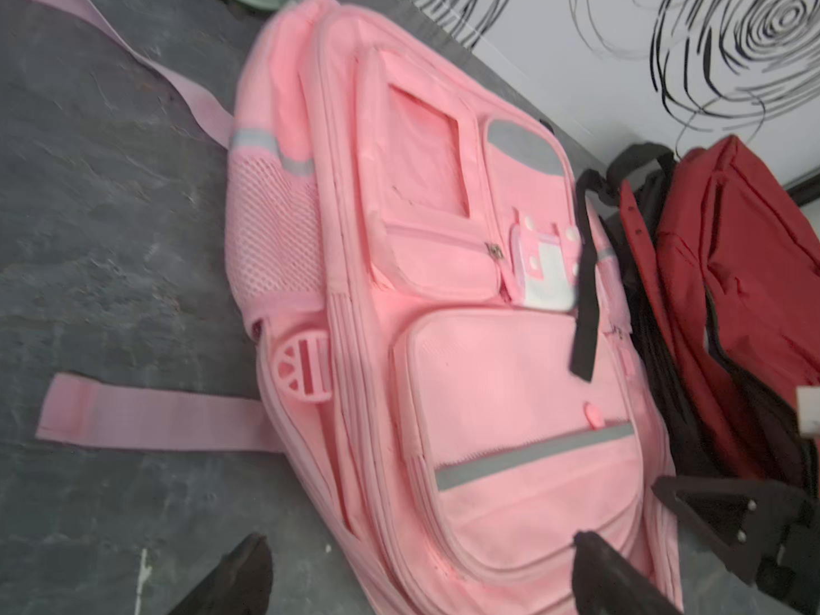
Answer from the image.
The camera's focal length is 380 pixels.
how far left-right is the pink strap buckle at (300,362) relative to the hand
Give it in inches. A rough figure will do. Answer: 2 inches left
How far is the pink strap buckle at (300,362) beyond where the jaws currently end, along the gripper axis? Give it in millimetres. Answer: About 90 millimetres
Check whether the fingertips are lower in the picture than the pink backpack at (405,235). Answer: Yes
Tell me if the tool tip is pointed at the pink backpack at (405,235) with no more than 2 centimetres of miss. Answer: No
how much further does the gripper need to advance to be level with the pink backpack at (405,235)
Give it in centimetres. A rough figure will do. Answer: About 16 centimetres
